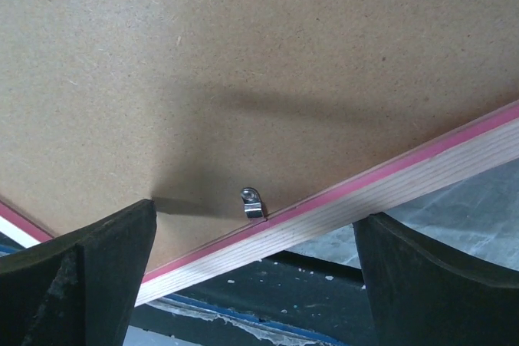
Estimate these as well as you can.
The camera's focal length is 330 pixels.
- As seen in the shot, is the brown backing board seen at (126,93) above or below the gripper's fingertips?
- above
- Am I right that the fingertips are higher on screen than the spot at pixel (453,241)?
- yes
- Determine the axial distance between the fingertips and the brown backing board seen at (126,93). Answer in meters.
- about 0.018 m
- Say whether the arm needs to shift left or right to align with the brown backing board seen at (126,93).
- left
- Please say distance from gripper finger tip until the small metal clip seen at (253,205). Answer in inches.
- about 0.2 in
